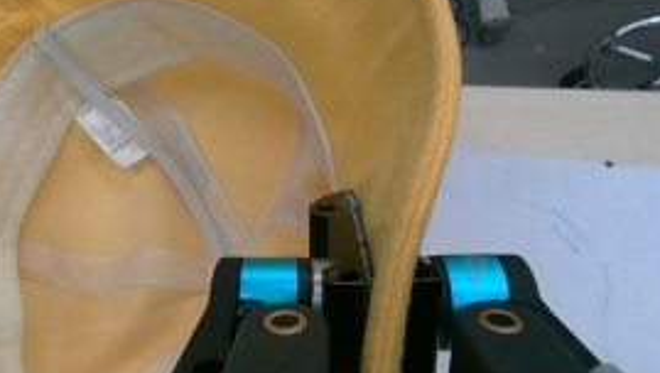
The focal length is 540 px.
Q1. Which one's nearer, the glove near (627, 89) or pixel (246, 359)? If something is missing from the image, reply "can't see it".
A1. can't see it

